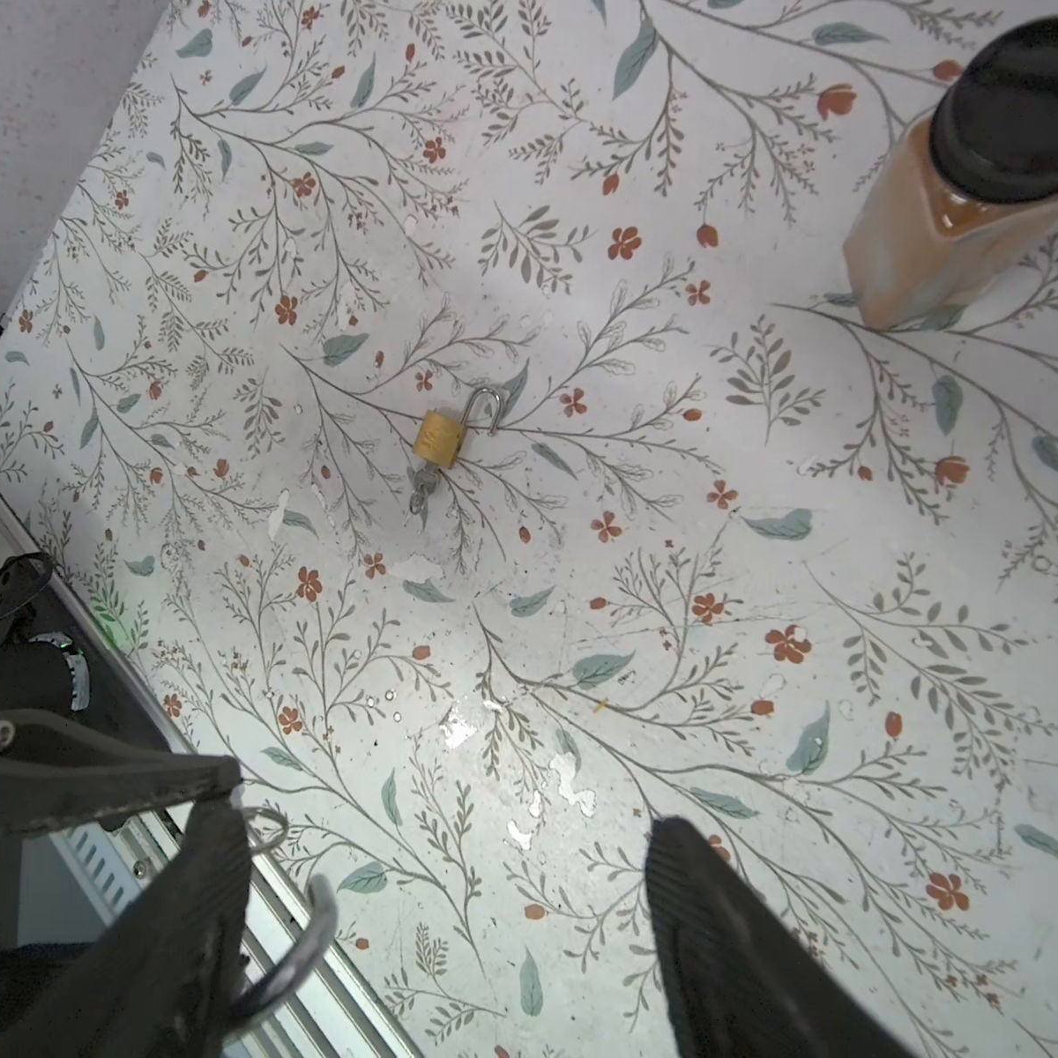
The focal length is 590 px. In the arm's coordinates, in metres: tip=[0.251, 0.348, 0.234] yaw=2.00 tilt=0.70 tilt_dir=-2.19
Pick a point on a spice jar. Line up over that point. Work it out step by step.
Spice jar: pixel (987, 170)
Spot straight below the gripper: (613, 676)
Gap right in the picture: about 0.123 m
Gap up in the picture: about 0.149 m
Picture right, in the arm's axes = (cos(yaw), sin(yaw)) = (cos(2.00), sin(2.00)) = (-0.416, 0.909)
Picture up, in the arm's axes = (-sin(yaw), cos(yaw)) = (-0.909, -0.416)
Move = gap right * picture right + gap up * picture up = 0.123 * (-0.416, 0.909) + 0.149 * (-0.909, -0.416) = (-0.187, 0.050) m
New position = tip + move = (0.251, 0.348) + (-0.187, 0.050) = (0.064, 0.398) m
Distance to move = sqrt((-0.187)^2 + 0.050^2) = 0.194 m
Lined up before the move (within 0.02 m)? 0.194 >= 0.02, so no
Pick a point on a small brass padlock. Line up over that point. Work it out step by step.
Small brass padlock: pixel (441, 435)
Spot straight below the gripper: (613, 676)
Gap right in the picture: about -0.083 m
Gap up in the picture: about 0.118 m
Picture right, in the arm's axes = (cos(yaw), sin(yaw)) = (cos(2.00), sin(2.00)) = (-0.416, 0.909)
Picture up, in the arm's axes = (-sin(yaw), cos(yaw)) = (-0.909, -0.416)
Move = gap right * picture right + gap up * picture up = -0.083 * (-0.416, 0.909) + 0.118 * (-0.909, -0.416) = (-0.073, -0.125) m
New position = tip + move = (0.251, 0.348) + (-0.073, -0.125) = (0.178, 0.223) m
Distance to move = sqrt((-0.073)^2 + (-0.125)^2) = 0.145 m
Lined up before the move (within 0.02 m)? 0.145 >= 0.02, so no
